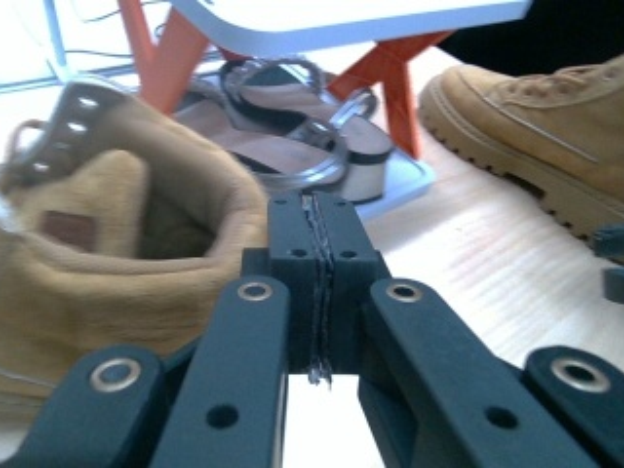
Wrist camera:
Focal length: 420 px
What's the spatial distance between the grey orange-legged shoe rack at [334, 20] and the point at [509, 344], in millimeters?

I'd say 245mm.

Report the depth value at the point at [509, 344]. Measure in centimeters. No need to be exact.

It's 31cm away.

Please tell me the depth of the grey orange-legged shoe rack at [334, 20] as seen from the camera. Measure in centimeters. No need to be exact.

Roughly 20cm.

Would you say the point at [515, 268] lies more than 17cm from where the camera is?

yes

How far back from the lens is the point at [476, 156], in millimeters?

Looks like 453mm.

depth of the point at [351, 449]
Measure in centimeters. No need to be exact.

Maybe 23cm.

